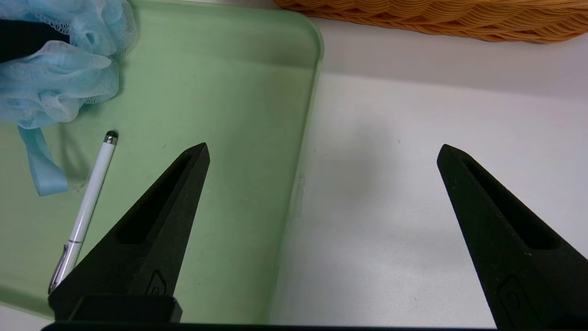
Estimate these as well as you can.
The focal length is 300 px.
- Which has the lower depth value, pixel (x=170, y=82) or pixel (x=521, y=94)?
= pixel (x=521, y=94)
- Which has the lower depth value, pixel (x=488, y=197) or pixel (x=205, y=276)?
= pixel (x=488, y=197)
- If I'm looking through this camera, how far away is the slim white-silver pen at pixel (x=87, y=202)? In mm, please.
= 242
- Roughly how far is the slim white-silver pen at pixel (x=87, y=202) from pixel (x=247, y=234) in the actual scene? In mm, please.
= 137
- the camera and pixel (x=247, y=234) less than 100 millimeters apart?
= no
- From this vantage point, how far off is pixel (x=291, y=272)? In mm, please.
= 221
